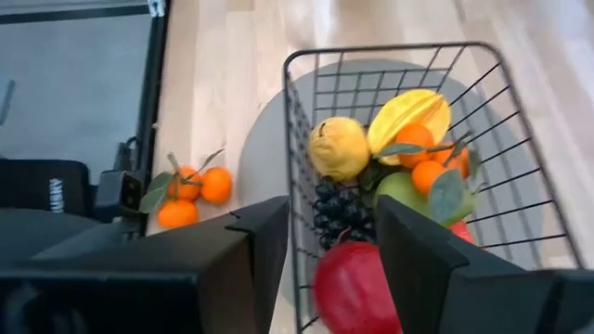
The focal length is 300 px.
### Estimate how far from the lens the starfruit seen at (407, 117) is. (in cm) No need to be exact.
Approximately 31 cm

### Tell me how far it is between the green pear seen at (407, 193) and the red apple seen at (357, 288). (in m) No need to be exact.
Approximately 0.12 m

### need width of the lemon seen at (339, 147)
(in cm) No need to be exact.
Approximately 7 cm

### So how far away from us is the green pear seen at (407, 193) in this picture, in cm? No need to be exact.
Approximately 29 cm

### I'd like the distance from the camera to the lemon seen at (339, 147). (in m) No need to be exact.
Approximately 0.31 m

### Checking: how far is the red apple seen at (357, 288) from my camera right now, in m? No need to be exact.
Approximately 0.21 m

